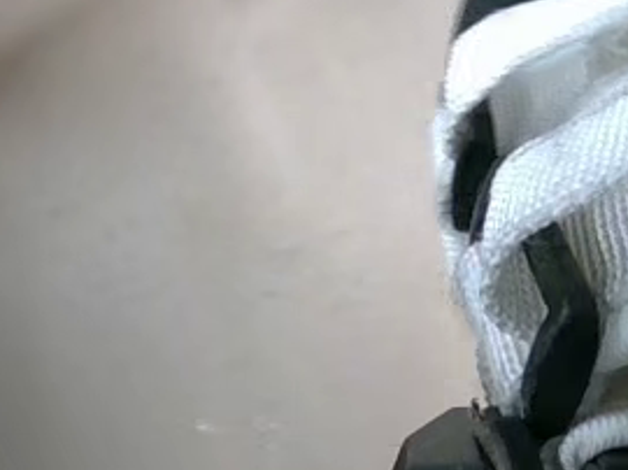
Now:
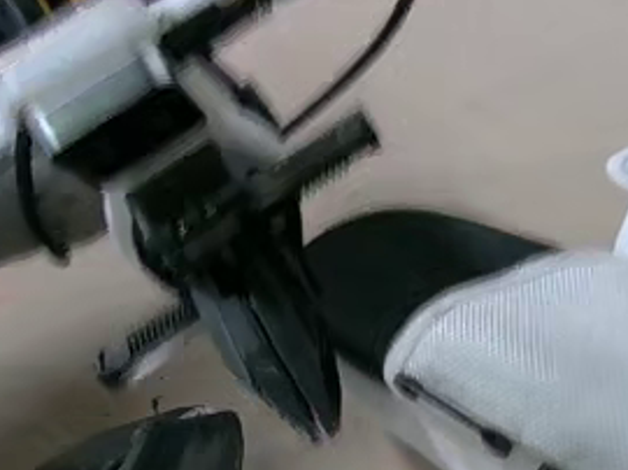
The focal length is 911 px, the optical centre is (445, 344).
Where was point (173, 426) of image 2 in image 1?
on the gripper
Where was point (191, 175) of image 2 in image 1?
out of view
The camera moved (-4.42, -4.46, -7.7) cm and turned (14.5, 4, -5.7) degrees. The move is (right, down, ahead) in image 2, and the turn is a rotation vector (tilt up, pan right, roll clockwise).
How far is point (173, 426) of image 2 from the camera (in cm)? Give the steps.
Match in image 1: it moves with the camera, so can't triangulate
Depth ~ 8.4 cm
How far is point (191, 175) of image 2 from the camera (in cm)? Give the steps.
Match in image 1: out of view, so can't triangulate
Depth ~ 27.6 cm
